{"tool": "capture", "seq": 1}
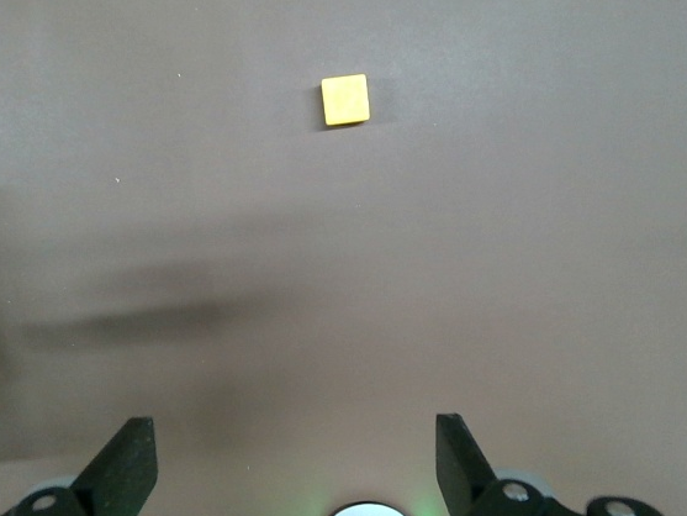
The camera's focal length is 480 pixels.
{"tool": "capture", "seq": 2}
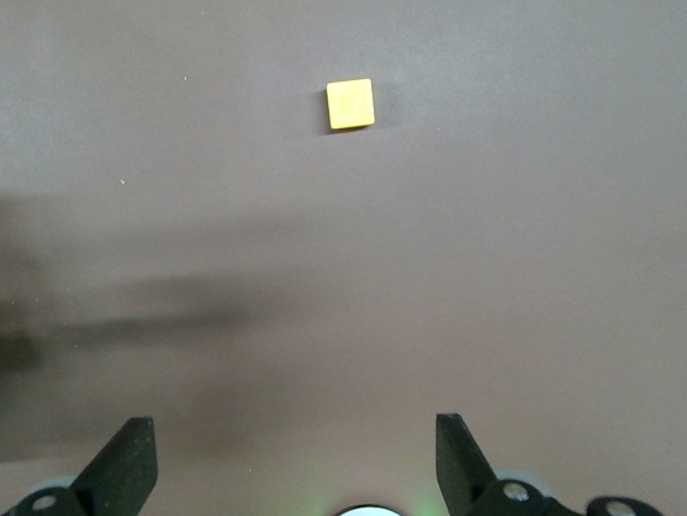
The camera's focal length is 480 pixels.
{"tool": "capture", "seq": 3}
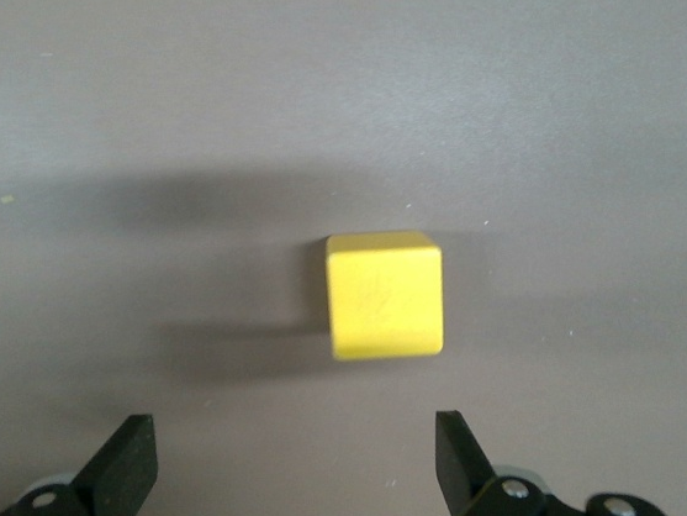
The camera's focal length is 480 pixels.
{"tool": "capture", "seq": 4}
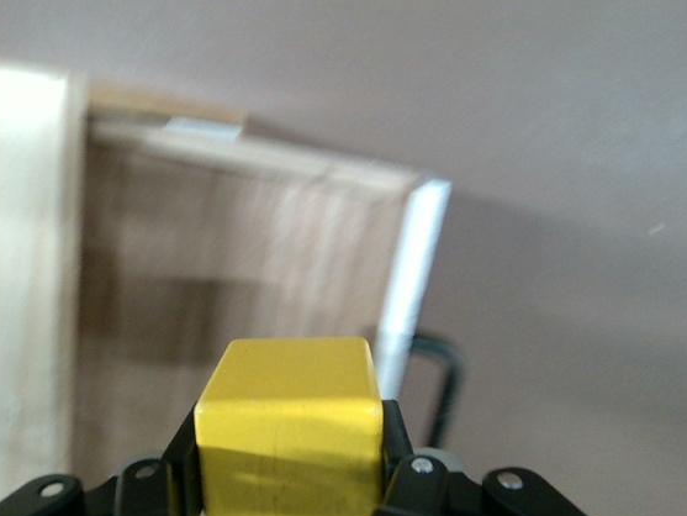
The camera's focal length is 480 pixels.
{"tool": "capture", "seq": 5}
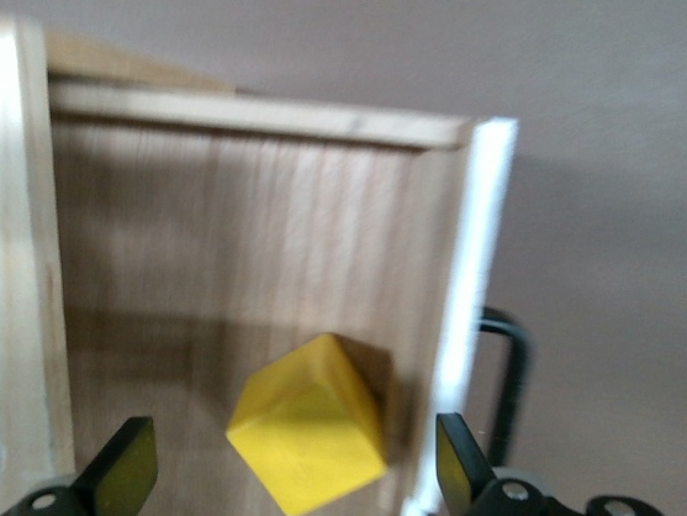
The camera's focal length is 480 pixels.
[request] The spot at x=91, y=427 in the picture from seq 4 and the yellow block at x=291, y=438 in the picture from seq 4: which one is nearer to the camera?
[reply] The yellow block at x=291, y=438 in the picture from seq 4
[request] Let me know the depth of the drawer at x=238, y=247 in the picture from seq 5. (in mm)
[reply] About 202mm
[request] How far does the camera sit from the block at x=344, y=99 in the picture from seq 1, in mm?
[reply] About 528mm
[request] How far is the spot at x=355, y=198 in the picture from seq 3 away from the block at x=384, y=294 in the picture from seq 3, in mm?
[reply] About 63mm
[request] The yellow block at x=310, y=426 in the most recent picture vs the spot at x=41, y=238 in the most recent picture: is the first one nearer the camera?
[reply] No
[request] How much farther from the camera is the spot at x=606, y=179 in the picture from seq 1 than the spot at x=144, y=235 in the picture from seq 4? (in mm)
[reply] 350mm
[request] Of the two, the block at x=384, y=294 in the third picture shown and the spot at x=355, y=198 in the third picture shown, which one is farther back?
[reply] The spot at x=355, y=198 in the third picture shown
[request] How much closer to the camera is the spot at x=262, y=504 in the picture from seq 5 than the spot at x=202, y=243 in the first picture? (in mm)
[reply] 374mm
